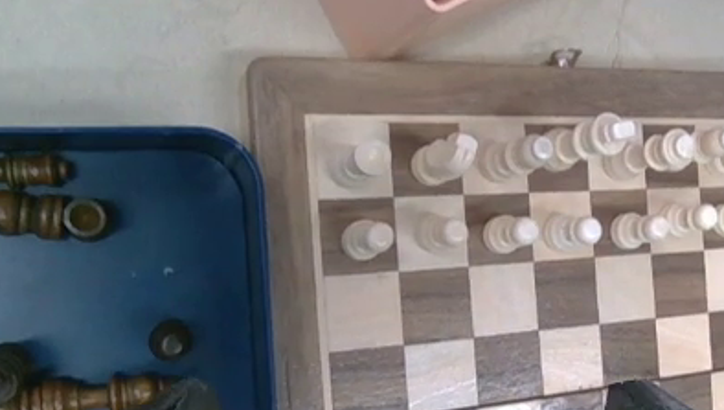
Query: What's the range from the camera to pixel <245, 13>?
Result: 33.4 cm
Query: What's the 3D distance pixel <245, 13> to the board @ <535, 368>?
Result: 19.0 cm
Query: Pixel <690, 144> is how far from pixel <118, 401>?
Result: 23.9 cm
